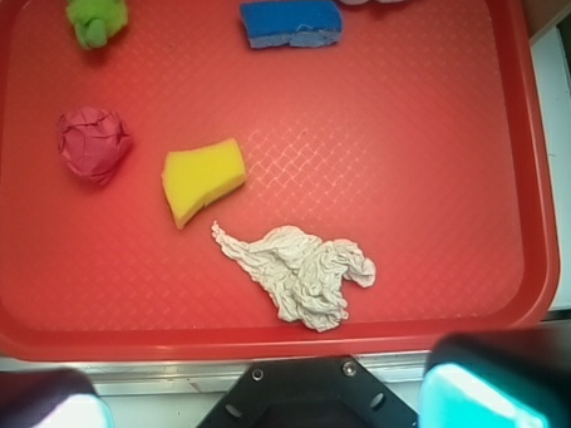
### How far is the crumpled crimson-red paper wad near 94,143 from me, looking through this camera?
About 25.8 centimetres.

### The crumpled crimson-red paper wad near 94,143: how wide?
About 4.7 centimetres.

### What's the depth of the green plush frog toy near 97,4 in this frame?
About 27.7 centimetres.

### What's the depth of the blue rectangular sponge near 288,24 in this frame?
About 29.0 centimetres.

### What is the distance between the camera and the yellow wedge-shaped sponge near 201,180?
About 26.3 centimetres.

